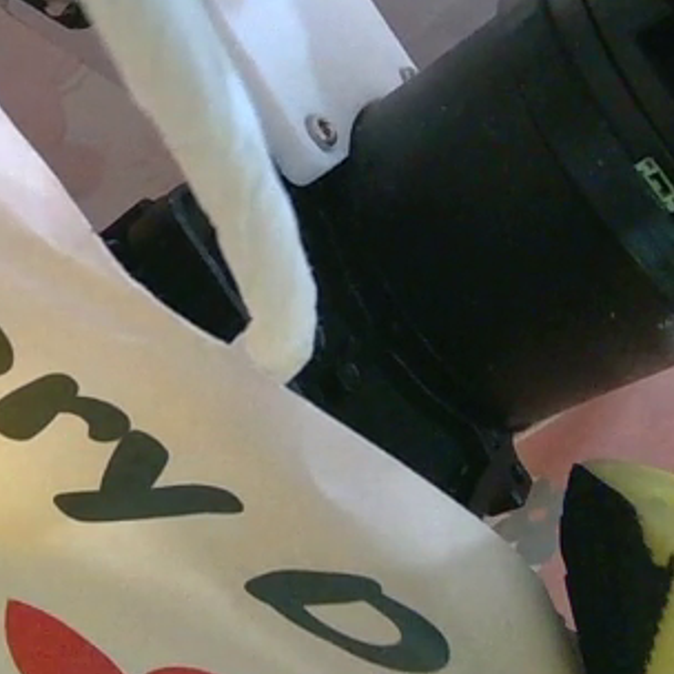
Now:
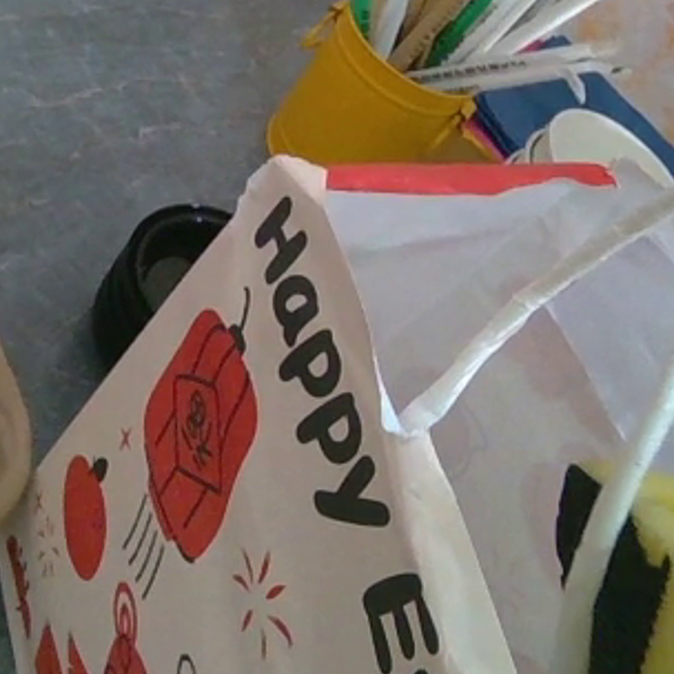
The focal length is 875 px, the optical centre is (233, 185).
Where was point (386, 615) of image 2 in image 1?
moved
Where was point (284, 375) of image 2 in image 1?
moved
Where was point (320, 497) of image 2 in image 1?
moved
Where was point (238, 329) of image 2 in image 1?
moved
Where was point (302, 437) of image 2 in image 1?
moved
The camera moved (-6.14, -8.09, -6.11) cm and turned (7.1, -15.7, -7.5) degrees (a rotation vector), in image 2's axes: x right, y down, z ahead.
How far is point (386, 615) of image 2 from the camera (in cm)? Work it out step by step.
In image 1: it moved, so can't triangulate
Depth by eye ≈ 14.5 cm
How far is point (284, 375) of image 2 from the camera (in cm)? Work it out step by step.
In image 1: it moved, so can't triangulate
Depth by eye ≈ 17.8 cm
